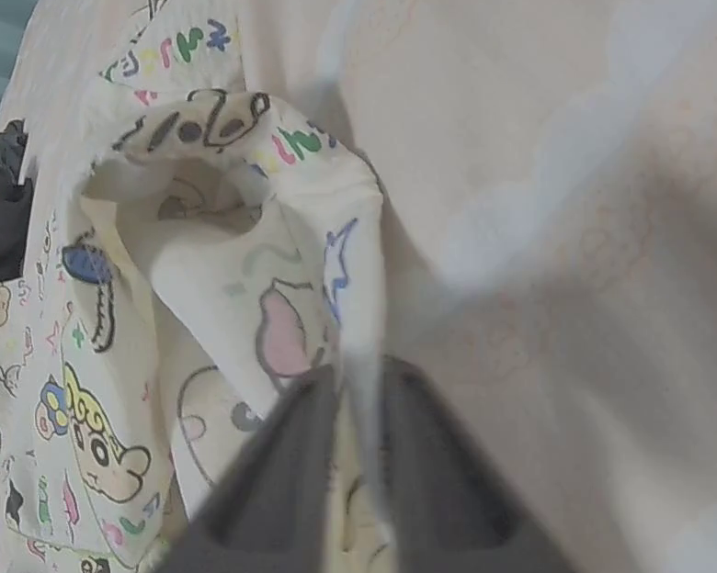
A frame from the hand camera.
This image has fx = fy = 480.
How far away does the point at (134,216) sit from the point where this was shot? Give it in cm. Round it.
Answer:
13 centimeters
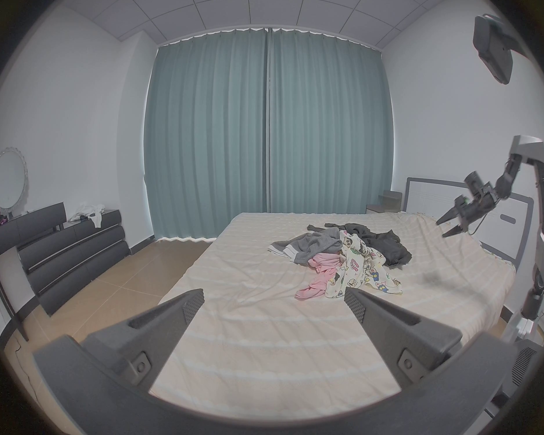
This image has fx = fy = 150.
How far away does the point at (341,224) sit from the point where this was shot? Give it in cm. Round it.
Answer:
113 centimeters
